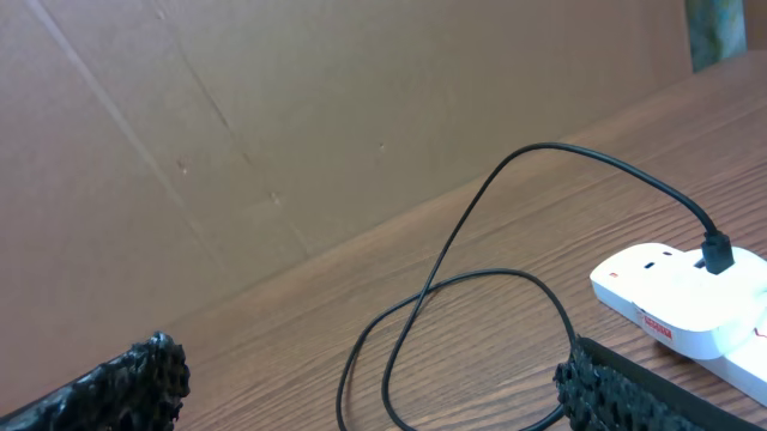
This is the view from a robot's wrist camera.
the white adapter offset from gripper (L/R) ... 17.8 cm to the right
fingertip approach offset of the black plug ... 12.3 cm
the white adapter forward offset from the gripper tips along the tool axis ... 10.3 cm
